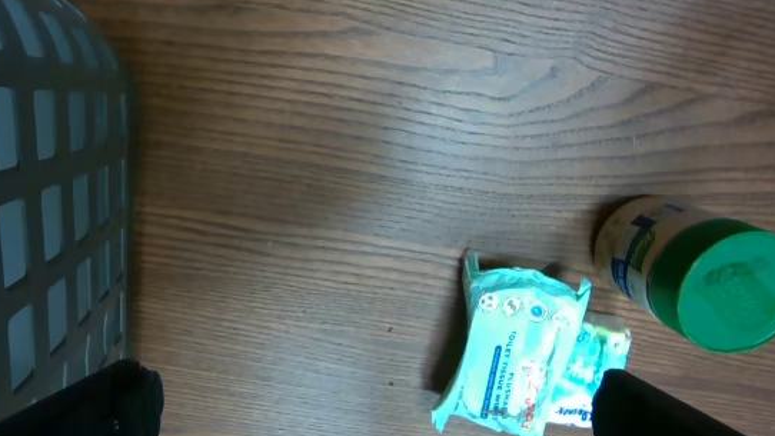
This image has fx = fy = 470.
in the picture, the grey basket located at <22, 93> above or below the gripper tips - Above.
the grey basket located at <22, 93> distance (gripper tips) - 0.14 metres.
